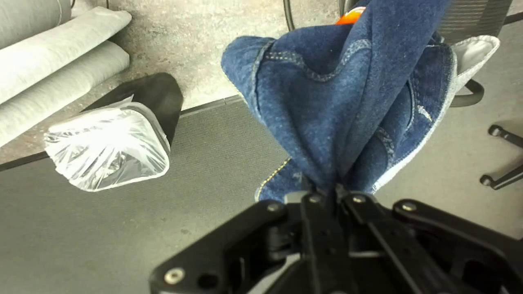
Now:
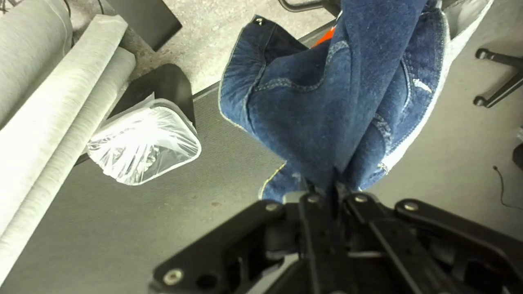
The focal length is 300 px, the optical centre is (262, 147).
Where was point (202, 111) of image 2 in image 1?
[190, 129]
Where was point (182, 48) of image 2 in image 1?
[181, 59]
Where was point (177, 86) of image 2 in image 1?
[164, 96]
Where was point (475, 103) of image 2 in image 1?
[482, 182]
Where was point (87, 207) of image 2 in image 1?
[48, 205]
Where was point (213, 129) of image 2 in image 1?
[199, 150]
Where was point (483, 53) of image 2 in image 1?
[497, 130]
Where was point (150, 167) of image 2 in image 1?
[110, 175]
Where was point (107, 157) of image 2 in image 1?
[64, 153]
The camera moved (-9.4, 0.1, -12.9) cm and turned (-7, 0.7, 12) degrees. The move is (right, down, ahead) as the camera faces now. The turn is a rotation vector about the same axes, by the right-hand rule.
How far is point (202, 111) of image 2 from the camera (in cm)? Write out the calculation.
Same point in image 1: (190, 129)
Lens distortion: small
Corrected for the turn = (190, 129) rotated by (7, -0.7, -12) degrees = (179, 108)
Parallax in x = 179 - 202 = -23 px
Pixels from centre = 179 - 262 = -83 px
Depth = (focal length · move right - pixels from centre · move ahead) / parallax = (300 · (-9.4) - (-83) · (-12.9)) / (-23) = (-2820 - 1070.7) / (-23) = -3890.7 / (-23) = 169.2 cm
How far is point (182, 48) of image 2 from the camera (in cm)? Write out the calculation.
Same point in image 1: (181, 59)
Lens distortion: small
Corrected for the turn = (181, 59) rotated by (7, -0.7, -12) degrees = (152, 38)
Parallax in x = 152 - 182 = -30 px
Pixels from centre = 152 - 262 = -110 px
Depth = (focal length · move right - pixels from centre · move ahead) / parallax = (300 · (-9.4) - (-110) · (-12.9)) / (-30) = (-2820 - 1419) / (-30) = -4239 / (-30) = 141.3 cm
